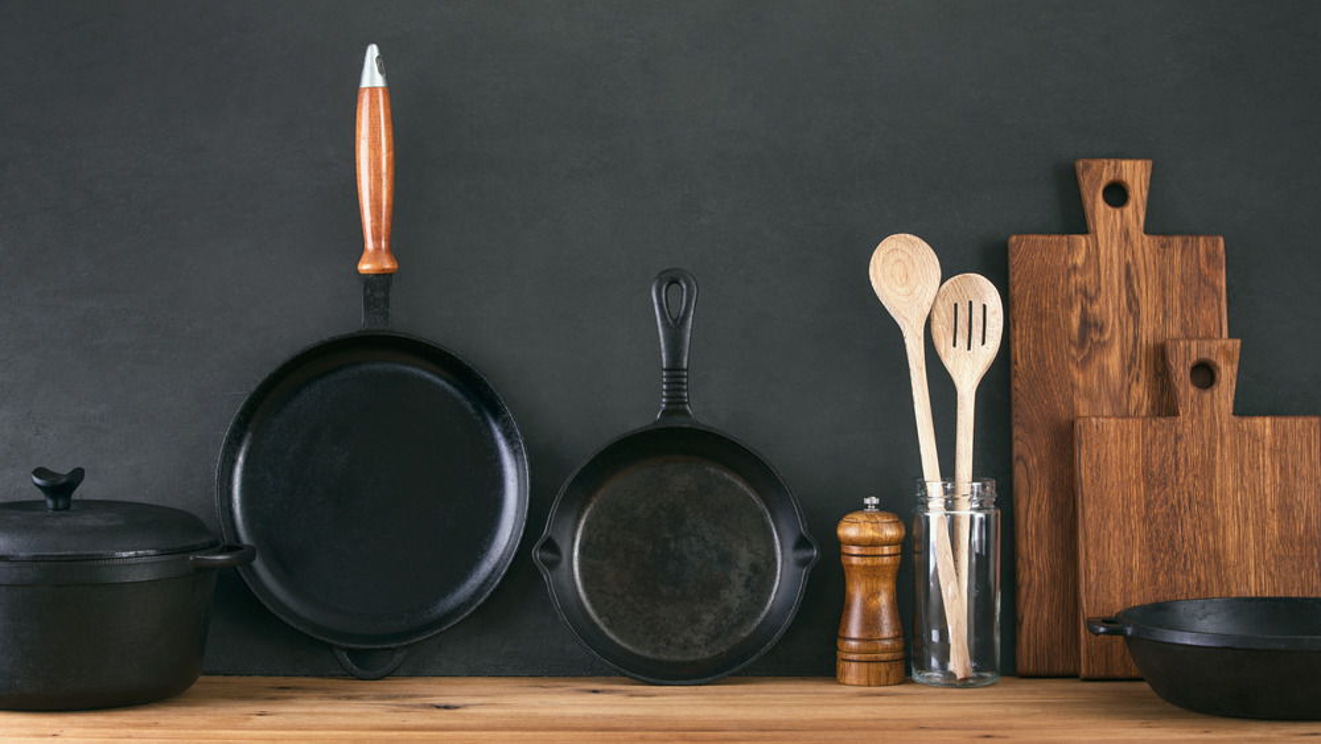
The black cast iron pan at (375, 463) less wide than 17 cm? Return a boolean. false
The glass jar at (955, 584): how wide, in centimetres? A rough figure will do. 6 cm
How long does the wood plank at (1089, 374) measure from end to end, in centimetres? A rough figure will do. 41 cm
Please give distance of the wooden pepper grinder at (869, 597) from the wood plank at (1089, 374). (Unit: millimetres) 251 mm
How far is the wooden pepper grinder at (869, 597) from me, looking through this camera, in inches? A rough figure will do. 46 in
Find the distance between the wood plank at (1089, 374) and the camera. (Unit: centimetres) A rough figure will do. 121 cm
